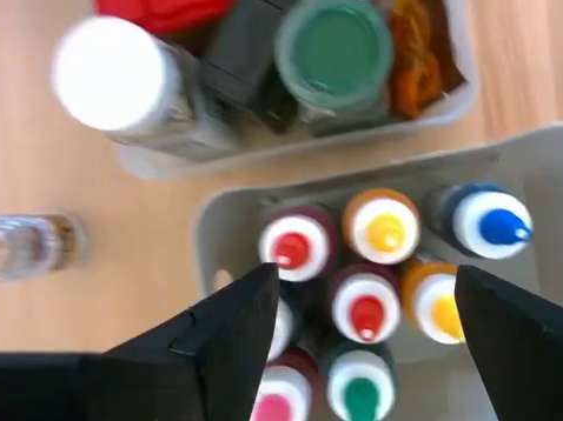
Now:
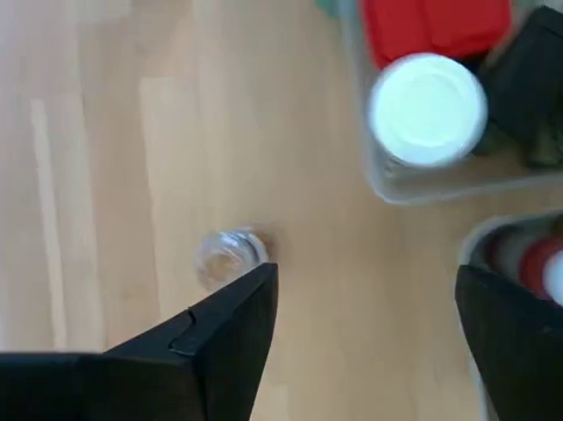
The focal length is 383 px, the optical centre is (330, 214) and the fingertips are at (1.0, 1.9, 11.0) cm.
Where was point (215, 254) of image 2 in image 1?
out of view
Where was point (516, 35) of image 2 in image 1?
[235, 4]
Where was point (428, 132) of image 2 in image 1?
[113, 93]
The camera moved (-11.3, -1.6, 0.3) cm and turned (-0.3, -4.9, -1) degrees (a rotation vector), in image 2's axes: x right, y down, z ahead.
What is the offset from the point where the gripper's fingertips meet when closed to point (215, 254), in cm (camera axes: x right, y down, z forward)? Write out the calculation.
Match in image 1: out of view, so can't triangulate
Depth by eye: about 22.3 cm
Right of the camera = (x - centre x) * depth / focal length = (215 - 330) * 22.3 / 383 = -6.7 cm
Down from the camera = (y - centre y) * depth / focal length = (254 - 214) * 22.3 / 383 = 2.3 cm
Offset = (right, down, depth) - fingertips = (-6.7, 2.3, 22.3) - (1.0, 1.9, 11.0) = (-7.7, 0.4, 11.3) cm
Between the fingers? no
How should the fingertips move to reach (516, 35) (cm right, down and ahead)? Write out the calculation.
Match in image 1: (235, 4)
Lens distortion: small
With the camera's turn undone = (235, 4) rotated by (0.3, 4.9, 1) degrees = (273, 4)
Disparity in x = 273 - 516 = -243 px
Pixels from centre = 273 - 330 = -57 px
Depth = (focal length * move right - pixels from centre * move ahead) / disparity = (383 * (-11.3) - (-57) * 0.3) / (-243) = (-4327.9 - (-17.1)) / (-243) = -4310.8 / (-243) = 17.7 cm
Right of the camera: about 8.7 cm
Down from the camera: about -8.4 cm
Offset = (right, down, depth) - fingertips = (8.7, -8.4, 17.7) - (1.0, 1.9, 11.0) = (7.7, -10.3, 6.7) cm
Between the fingers? no
